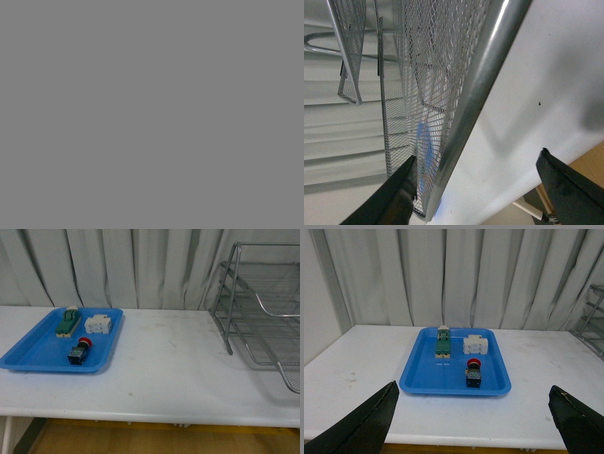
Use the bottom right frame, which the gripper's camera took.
How far is the blue tray @ (421, 374) displaced sideways from the gripper fingers in cm? Tell me briefly. -> Close to 9.5 centimetres left.
fingertips to the blue tray @ (421, 374), forward component along the gripper's axis only in cm? Tell me briefly. -> Close to 32.1 centimetres.
